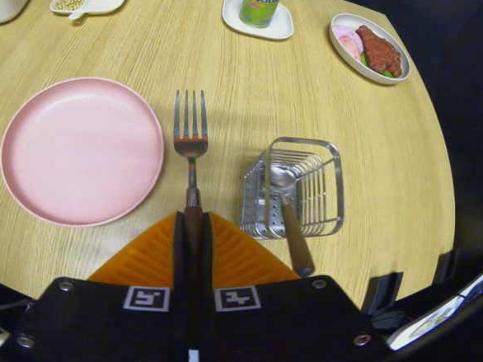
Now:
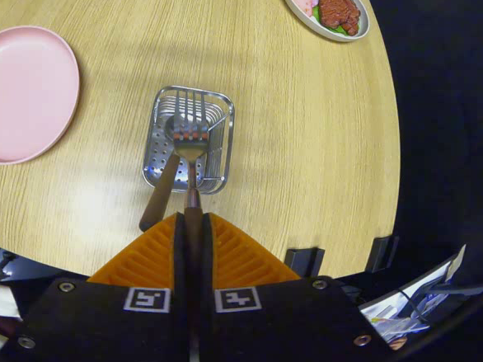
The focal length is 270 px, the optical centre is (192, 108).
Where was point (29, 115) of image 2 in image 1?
[102, 174]
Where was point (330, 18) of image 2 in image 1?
[377, 63]
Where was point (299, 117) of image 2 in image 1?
[369, 160]
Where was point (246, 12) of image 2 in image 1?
[305, 64]
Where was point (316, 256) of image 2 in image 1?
[396, 279]
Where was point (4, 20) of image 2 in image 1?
[59, 70]
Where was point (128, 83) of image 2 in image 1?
[208, 140]
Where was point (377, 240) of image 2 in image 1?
[441, 256]
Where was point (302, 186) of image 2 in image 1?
[379, 224]
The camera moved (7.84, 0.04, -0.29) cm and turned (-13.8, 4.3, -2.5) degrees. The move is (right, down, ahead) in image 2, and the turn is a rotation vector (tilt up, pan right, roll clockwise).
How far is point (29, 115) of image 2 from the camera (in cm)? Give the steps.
Match in image 1: (102, 174)
Lens distortion: too large to triangulate
Depth by eye ~ 29.8 cm
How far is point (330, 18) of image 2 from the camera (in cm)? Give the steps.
Match in image 1: (377, 63)
Lens distortion: too large to triangulate
Depth by eye ~ 40.3 cm
